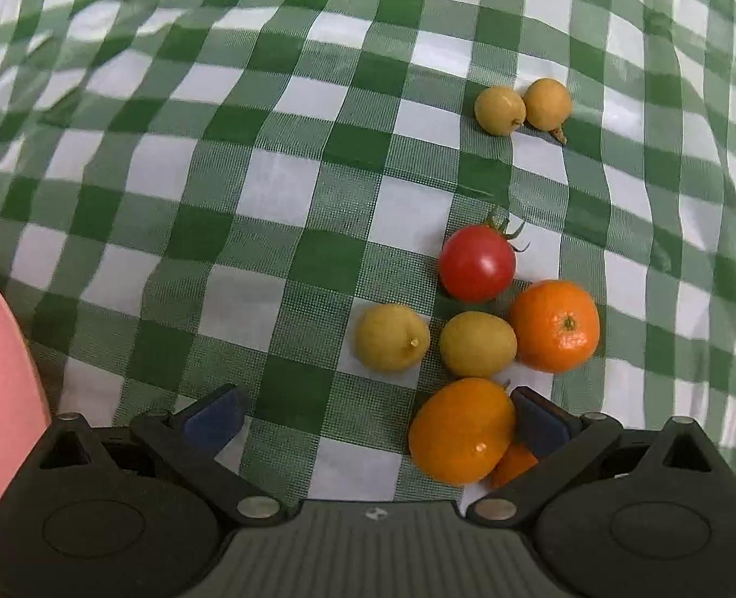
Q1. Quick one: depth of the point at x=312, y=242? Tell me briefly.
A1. Its depth is about 16.8 cm.

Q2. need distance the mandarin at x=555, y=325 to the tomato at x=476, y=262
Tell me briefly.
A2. Roughly 3.9 cm.

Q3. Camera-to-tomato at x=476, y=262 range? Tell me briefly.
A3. It's 15.2 cm away.

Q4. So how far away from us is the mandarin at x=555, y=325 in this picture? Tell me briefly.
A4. 14.1 cm.

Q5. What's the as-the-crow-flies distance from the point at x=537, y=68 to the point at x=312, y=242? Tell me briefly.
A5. About 17.1 cm.

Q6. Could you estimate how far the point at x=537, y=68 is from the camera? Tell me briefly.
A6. The camera is 19.7 cm from the point at x=537, y=68.

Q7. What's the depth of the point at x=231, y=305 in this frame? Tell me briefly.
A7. 15.8 cm.

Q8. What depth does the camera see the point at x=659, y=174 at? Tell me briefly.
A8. Approximately 19.5 cm.

